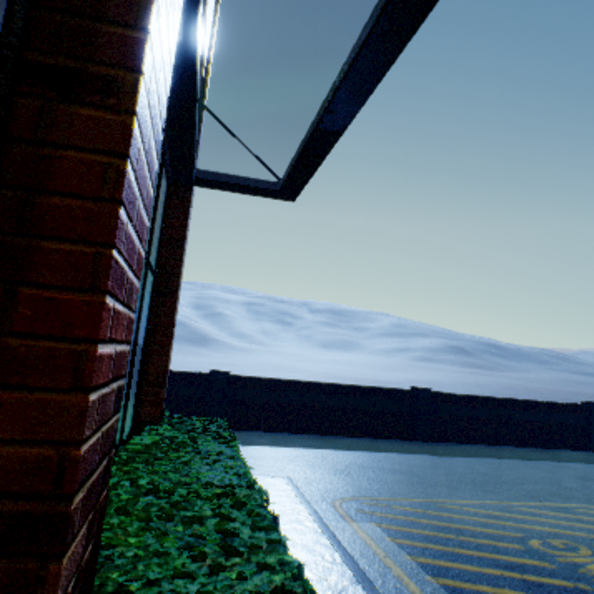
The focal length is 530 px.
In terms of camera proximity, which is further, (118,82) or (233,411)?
(233,411)

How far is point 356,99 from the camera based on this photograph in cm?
384

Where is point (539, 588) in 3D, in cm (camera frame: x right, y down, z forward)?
(246, 293, 544)

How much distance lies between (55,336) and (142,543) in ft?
5.00

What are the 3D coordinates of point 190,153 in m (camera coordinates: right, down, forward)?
(-1.06, -1.45, 5.35)

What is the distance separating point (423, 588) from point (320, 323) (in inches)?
2519

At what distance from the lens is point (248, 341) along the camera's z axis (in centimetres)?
5628

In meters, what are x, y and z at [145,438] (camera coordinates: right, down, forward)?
(-1.34, 1.25, 4.94)

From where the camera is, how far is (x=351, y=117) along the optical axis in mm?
4146

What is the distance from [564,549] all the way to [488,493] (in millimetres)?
2865

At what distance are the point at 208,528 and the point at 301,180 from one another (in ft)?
13.0

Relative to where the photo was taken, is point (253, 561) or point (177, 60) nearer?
point (253, 561)

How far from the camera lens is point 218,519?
9.18ft

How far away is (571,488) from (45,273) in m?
11.8

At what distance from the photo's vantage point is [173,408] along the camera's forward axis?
14.5m

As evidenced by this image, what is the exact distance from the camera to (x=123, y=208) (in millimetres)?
1332

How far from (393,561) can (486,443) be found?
1140 centimetres

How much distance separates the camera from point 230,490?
3330mm

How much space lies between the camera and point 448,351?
5476 cm

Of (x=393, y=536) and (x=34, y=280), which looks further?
(x=393, y=536)

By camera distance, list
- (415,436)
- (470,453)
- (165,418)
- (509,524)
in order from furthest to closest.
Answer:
(415,436) > (470,453) > (509,524) > (165,418)

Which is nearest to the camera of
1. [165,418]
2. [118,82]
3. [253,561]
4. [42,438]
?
[42,438]

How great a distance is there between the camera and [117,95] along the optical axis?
4.28 ft
